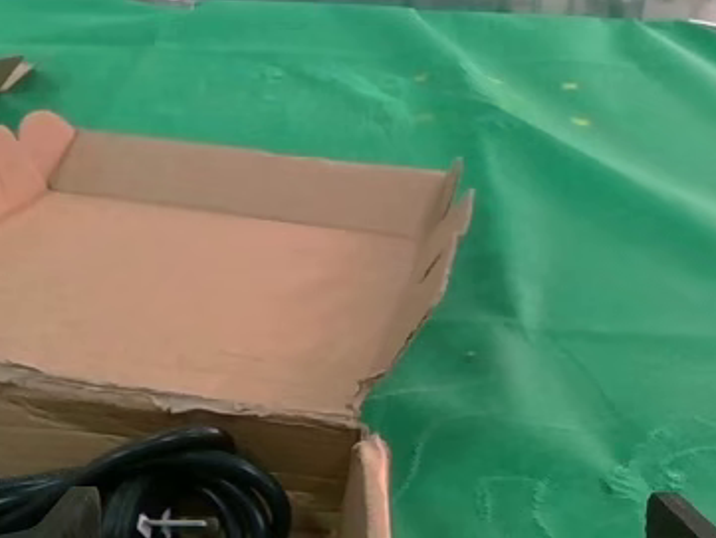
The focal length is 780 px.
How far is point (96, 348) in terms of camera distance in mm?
307

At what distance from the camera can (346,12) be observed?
677mm

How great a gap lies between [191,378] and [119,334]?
0.046m

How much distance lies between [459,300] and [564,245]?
0.072 metres

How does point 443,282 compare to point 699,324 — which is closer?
point 443,282

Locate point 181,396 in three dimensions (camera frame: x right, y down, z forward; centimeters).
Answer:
(-6.1, 4.3, 27.3)

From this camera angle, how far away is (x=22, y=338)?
30.8 cm

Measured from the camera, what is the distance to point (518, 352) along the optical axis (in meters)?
0.342

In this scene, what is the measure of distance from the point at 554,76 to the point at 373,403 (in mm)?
345

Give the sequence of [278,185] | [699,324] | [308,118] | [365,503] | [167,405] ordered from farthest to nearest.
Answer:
[308,118] → [278,185] → [699,324] → [167,405] → [365,503]

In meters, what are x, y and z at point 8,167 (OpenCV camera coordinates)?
(-0.192, -0.056, 0.420)

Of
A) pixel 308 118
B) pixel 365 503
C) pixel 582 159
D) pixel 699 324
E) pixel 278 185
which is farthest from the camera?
pixel 308 118

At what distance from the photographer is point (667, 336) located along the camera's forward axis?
349 mm

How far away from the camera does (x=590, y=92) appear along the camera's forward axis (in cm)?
54.5

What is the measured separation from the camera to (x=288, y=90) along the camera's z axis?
1.837 feet

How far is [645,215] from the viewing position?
1.388 ft

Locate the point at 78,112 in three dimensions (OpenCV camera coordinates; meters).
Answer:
(-0.195, -0.109, 0.531)

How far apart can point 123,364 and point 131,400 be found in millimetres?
25

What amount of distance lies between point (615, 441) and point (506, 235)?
0.138 meters

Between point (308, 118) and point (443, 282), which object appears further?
point (308, 118)

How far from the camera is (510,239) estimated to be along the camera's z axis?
40.8 cm

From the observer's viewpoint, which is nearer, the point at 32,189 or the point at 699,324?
the point at 699,324

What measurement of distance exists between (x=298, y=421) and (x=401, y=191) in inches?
7.36
